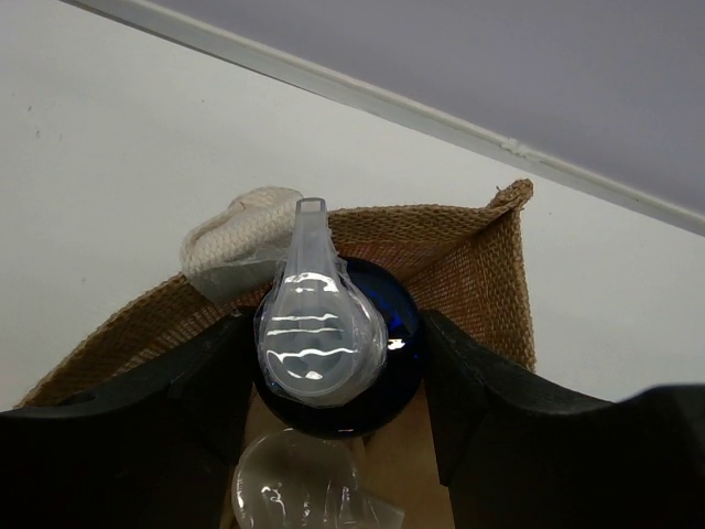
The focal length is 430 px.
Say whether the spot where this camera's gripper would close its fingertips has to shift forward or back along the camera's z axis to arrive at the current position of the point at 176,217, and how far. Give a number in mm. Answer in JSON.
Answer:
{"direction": "forward", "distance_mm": 222}

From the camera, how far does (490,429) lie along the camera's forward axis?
0.077 metres

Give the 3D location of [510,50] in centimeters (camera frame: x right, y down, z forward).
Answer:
(12.8, -18.2, 35.2)

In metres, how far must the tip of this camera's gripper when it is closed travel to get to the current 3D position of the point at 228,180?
0.279

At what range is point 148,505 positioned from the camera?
0.244 ft

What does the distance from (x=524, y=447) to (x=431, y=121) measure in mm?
424

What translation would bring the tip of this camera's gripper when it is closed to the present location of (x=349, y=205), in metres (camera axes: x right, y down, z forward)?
(0.000, -0.076, 0.246)

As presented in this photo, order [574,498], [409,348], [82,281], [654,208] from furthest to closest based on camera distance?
1. [654,208]
2. [82,281]
3. [409,348]
4. [574,498]

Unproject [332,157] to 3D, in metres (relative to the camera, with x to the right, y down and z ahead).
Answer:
(-0.022, -0.107, 0.408)

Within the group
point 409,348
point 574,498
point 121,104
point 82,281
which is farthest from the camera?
point 121,104

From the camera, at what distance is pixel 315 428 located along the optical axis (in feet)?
0.418

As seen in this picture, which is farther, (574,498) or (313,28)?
(313,28)

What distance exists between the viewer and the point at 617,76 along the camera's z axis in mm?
340

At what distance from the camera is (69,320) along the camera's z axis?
338 mm

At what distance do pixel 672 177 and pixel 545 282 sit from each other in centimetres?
17.1

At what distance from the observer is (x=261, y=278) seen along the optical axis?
0.133m

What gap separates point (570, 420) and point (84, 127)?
454mm

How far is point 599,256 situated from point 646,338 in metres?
0.086

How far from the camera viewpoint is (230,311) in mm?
149

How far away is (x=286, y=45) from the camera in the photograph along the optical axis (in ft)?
1.415

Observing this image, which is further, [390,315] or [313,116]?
[313,116]

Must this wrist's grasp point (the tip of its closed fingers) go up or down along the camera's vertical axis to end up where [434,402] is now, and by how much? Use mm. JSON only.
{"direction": "down", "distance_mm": 23}

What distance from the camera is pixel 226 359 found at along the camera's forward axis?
0.114 metres

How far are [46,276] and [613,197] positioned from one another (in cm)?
53.1

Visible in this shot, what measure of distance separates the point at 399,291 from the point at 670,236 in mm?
424

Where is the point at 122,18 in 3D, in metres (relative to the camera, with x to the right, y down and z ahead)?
(-0.234, -0.254, 0.429)
